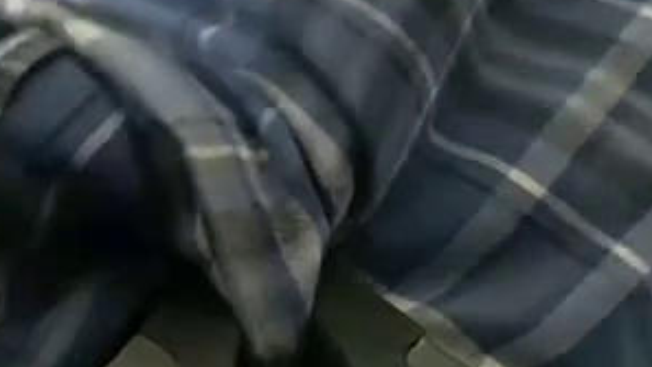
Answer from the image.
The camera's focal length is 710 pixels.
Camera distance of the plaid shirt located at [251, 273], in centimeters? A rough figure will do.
8 centimeters.
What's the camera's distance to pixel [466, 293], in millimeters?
111 millimeters.
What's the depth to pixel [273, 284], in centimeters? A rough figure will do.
8 centimeters.
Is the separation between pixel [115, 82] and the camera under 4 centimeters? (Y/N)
N.
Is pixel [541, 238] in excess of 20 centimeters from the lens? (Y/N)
N.
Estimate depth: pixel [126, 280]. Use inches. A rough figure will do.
4 inches.
